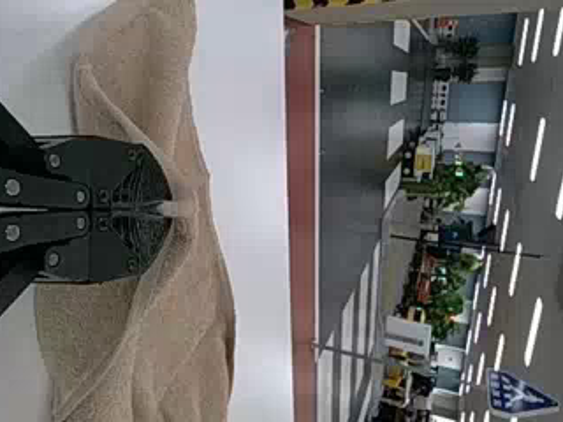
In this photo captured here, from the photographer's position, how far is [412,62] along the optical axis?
328.16 inches

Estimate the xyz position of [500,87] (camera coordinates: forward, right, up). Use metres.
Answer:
(12.559, 7.462, 4.228)

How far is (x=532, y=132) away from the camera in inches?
319.39

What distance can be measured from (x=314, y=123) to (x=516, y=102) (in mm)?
10150

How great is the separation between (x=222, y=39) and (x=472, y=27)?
1467.1 centimetres

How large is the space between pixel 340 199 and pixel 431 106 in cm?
1111.6

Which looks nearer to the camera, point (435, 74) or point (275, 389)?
point (275, 389)

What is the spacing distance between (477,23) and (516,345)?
405.20 inches

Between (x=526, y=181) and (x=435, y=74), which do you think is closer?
(x=526, y=181)

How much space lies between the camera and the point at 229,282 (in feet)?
1.615

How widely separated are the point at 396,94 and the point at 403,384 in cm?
628.7

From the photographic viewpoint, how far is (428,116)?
12.591 m

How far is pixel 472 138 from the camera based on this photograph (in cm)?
1330.7

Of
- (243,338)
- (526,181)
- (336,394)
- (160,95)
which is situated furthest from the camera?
(526,181)

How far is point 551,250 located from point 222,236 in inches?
273.14

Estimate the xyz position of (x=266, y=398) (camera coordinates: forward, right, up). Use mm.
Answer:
(671, -26, -330)

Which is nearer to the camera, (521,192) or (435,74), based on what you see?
(521,192)

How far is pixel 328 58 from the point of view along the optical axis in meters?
3.267

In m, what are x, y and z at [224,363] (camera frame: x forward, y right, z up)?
(0.481, -0.071, -0.191)

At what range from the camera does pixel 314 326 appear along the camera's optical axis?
3.711 metres

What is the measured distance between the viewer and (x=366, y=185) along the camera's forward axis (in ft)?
17.301

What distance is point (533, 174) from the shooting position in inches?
295.61

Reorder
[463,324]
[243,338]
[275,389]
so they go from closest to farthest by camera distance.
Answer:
1. [243,338]
2. [275,389]
3. [463,324]
